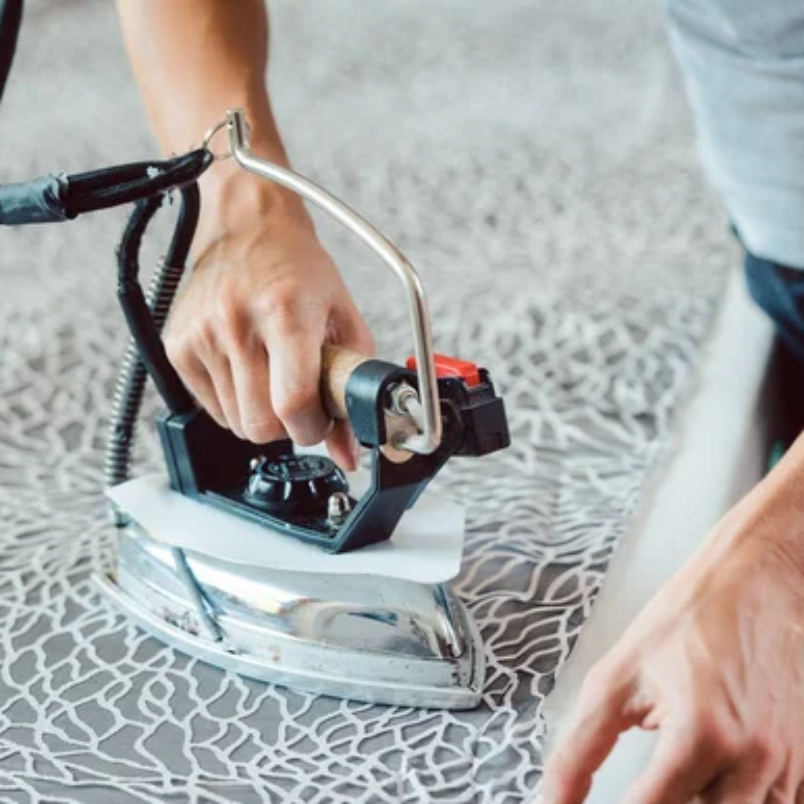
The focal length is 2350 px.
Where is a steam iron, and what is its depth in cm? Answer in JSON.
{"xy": [320, 518], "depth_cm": 123.7}
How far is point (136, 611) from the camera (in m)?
1.26
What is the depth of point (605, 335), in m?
1.67
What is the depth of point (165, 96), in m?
1.39
